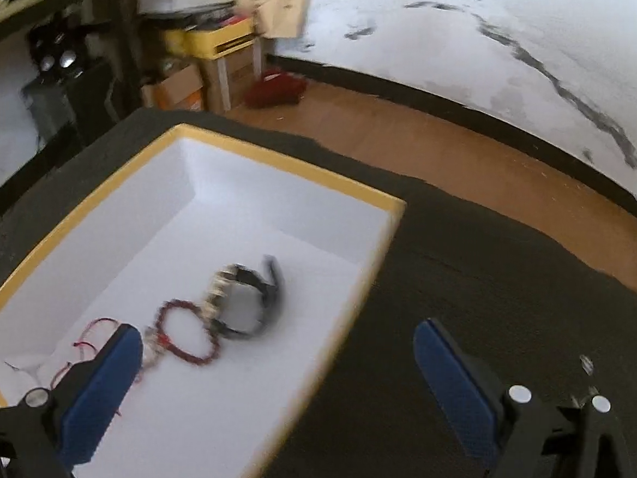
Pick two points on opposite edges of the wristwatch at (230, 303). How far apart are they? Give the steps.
Actual size ≈ 7.4 cm
Endpoints: (200, 310), (281, 292)
Size in the image = sqrt((281 - 200)^2 + (310 - 292)^2) = 83 px
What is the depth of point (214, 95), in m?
1.278
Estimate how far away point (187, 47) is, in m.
1.148
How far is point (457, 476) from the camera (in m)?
0.201
